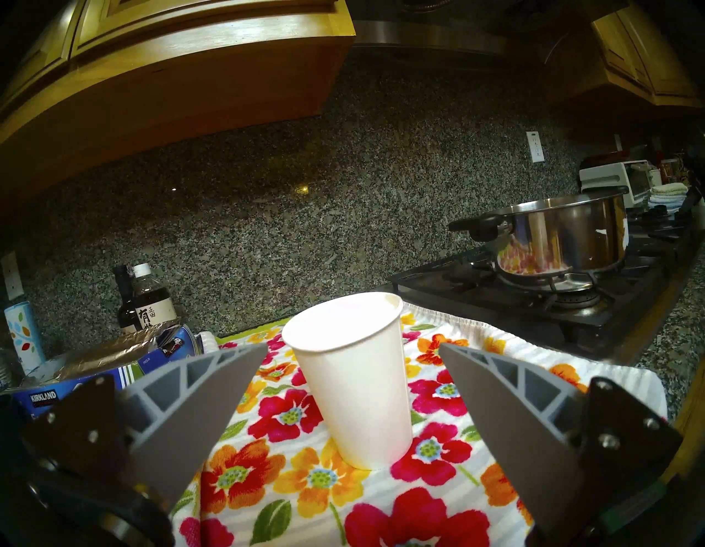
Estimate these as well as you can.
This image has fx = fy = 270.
<question>If you measured straight from the pot at (564,233) to the cup at (355,382) with a ruler, what would you get, in m? Digits only.</question>
<answer>0.287</answer>
<question>In this image, is the cup at (355,382) narrower than 0.08 meters? (yes/no)</question>
<answer>Yes.</answer>
<question>Work out how long the cup at (355,382) is. [m] Digits only.</question>
<answer>0.125</answer>
<question>Which has the larger distance to the camera, the cup at (355,382) or the pot at (564,233)?</question>
<answer>pot</answer>
